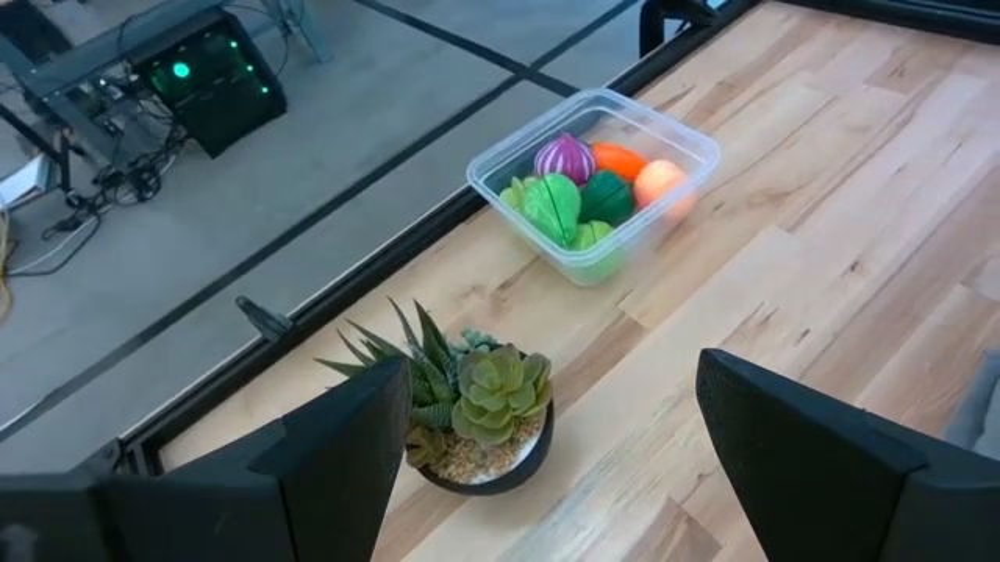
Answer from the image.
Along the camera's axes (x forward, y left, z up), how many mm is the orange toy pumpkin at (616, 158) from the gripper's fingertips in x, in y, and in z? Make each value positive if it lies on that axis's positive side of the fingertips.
[362, -94, 138]

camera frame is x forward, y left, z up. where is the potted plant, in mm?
[315, 15, -68]

